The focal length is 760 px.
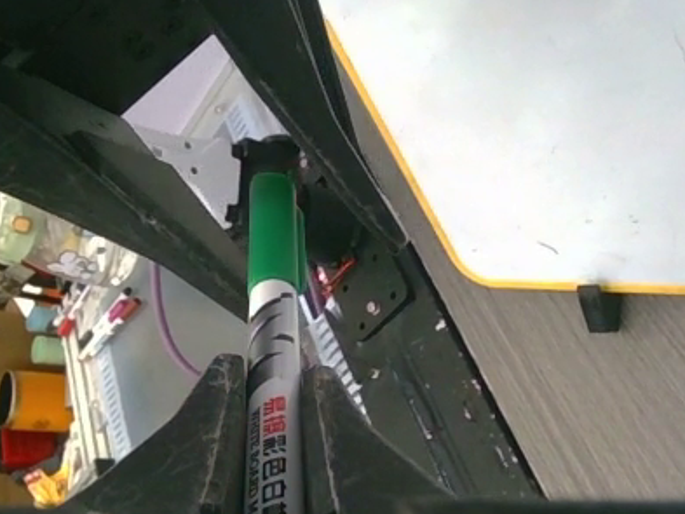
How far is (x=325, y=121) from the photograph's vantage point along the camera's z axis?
0.17 metres

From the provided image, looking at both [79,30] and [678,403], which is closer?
[79,30]

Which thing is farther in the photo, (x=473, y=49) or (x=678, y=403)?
(x=678, y=403)

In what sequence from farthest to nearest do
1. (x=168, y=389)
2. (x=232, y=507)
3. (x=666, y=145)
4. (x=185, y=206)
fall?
(x=168, y=389), (x=666, y=145), (x=185, y=206), (x=232, y=507)

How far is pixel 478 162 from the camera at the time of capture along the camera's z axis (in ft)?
1.47

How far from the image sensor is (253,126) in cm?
80.7

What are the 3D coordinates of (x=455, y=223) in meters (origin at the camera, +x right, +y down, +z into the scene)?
(0.073, -0.021, 0.497)

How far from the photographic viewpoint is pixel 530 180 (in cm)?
43.4

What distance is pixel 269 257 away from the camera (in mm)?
163

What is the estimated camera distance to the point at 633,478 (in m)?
0.44

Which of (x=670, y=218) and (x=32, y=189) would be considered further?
(x=670, y=218)

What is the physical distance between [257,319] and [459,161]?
12.93 inches

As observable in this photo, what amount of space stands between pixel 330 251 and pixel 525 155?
0.25 metres

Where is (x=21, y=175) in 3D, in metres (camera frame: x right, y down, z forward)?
(-0.065, -0.016, 0.148)

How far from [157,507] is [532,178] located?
0.39 m

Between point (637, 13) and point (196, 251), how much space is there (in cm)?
24.9

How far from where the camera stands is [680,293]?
424 mm

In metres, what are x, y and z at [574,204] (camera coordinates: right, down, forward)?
(0.127, -0.029, 0.428)

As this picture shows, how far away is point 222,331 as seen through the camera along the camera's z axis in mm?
780

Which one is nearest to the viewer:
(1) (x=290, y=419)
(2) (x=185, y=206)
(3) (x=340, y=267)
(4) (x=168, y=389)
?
(1) (x=290, y=419)

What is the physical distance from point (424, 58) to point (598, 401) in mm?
232

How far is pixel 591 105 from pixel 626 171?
0.04m

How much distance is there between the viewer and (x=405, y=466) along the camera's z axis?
0.09 meters
